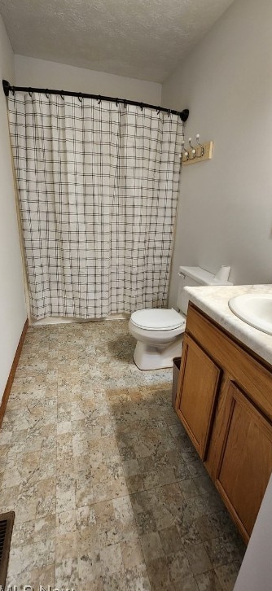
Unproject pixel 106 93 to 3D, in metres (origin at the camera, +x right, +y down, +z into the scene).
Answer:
(-0.27, -1.82, 2.31)

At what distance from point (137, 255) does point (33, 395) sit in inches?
57.0

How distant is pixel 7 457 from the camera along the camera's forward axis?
122 cm

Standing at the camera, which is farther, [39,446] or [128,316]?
[128,316]

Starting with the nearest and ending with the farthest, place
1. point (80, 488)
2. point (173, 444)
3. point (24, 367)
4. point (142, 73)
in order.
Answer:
point (80, 488) → point (173, 444) → point (24, 367) → point (142, 73)

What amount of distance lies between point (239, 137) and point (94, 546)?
2.07 meters

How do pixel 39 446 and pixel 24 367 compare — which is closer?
pixel 39 446

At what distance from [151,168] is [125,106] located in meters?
0.49

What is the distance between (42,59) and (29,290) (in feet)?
6.18

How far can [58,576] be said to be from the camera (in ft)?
2.75

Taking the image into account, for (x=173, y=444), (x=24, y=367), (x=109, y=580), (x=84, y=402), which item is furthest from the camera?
(x=24, y=367)

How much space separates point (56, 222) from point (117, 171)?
2.23ft

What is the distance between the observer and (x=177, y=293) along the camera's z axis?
7.23 feet

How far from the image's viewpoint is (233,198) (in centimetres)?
157

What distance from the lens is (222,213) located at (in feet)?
5.52

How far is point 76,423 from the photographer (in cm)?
143

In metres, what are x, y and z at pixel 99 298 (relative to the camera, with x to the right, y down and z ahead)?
(-0.35, 0.03, 2.46)

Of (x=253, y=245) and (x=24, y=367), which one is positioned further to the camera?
(x=24, y=367)

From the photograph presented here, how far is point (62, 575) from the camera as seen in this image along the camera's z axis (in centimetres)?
84

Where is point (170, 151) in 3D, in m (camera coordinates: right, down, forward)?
(0.30, -1.23, 2.19)

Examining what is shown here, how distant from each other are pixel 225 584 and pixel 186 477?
356 millimetres

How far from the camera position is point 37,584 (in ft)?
2.70

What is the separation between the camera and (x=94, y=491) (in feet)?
3.58
